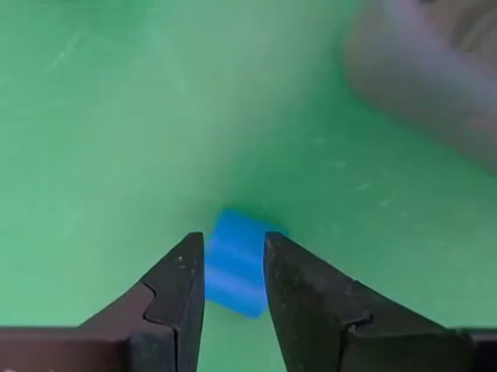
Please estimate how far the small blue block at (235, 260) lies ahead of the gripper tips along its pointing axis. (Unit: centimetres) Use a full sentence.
The forward distance from the fingertips along the approach axis to the small blue block at (235, 260) is 2.3cm.

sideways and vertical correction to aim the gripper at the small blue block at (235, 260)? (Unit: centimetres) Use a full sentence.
In the wrist camera view, aligning the jaws with the small blue block at (235, 260) takes a move of 0.3cm right and 1.5cm down.

